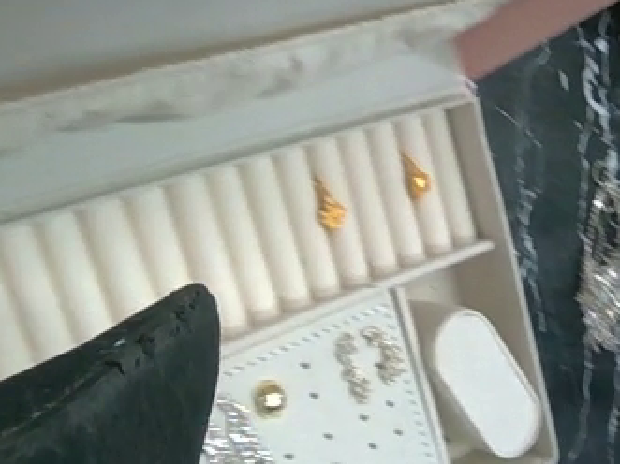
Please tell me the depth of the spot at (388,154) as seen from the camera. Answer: 12.7 in.
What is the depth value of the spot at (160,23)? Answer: 7.8 in.
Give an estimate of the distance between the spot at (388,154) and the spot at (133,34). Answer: 5.6 in.
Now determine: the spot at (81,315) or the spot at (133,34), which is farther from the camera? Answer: The spot at (81,315).
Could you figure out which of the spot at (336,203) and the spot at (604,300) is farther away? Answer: The spot at (604,300).
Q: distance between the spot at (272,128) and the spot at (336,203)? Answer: 1.6 in.
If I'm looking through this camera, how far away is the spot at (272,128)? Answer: 11.4 in.
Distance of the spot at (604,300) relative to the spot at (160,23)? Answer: 13.9 in.
